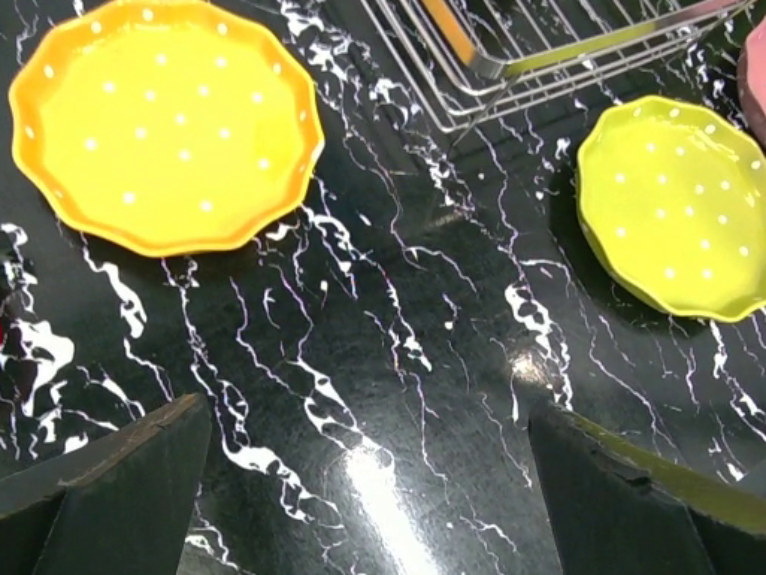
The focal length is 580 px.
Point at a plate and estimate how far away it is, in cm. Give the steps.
Location: (167, 129)
Edges: (14, 141), (315, 108)
Span in pixels = √((315 − 14)² + (141 − 108)²) = 303 px
True span ≈ 19.0 cm
Distance = focal length × true span ÷ span in pixels = 580 × 19.0 ÷ 303 = 36.4 cm
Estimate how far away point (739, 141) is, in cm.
48.4
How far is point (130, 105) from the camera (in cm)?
38.9
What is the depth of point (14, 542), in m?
0.070
